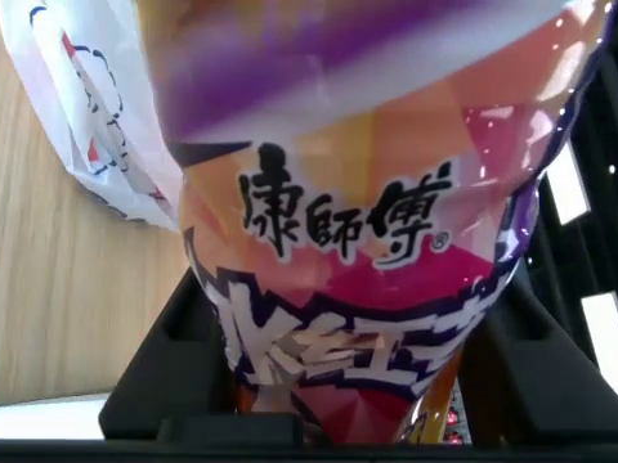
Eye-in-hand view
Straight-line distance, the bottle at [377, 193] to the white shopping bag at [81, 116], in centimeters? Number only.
18.6
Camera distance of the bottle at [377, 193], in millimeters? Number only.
54
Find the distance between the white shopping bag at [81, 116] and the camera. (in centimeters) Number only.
19.4
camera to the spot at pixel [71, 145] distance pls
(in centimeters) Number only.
19.8
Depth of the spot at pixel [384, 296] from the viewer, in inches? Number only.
2.4
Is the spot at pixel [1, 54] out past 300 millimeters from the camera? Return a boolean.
False
